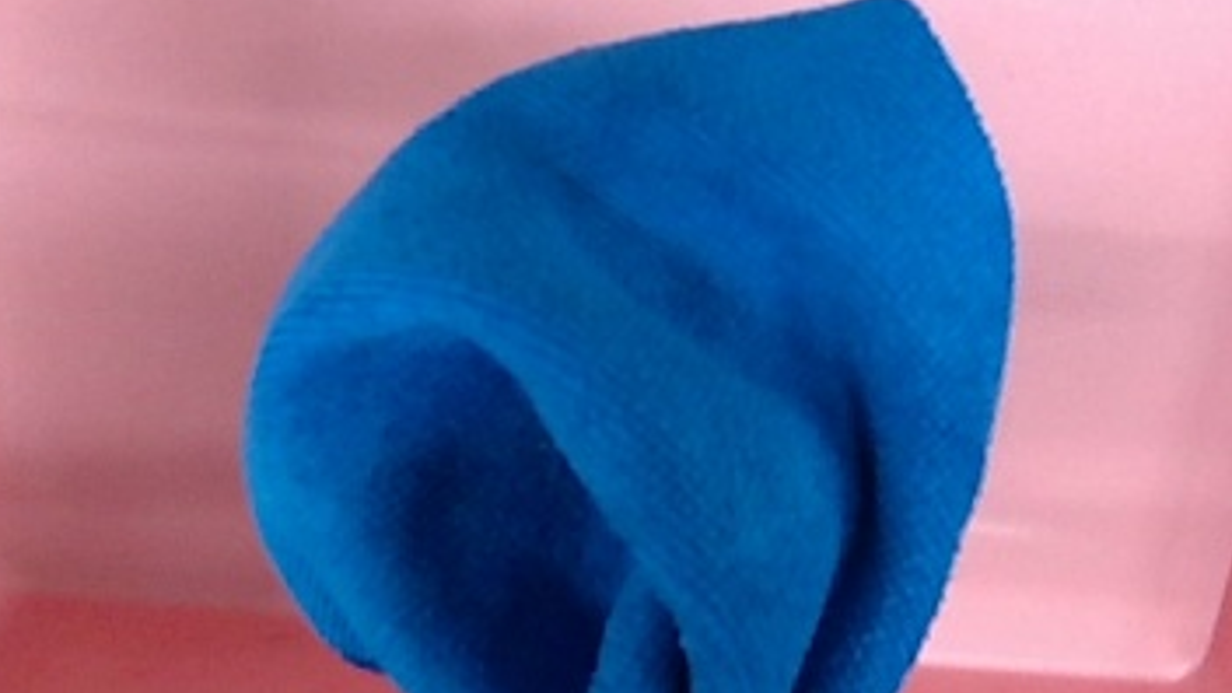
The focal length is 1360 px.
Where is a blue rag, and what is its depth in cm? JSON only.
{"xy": [631, 376], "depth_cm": 13.8}
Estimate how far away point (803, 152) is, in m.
0.15
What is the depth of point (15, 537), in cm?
31.4
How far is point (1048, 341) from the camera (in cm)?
31.6
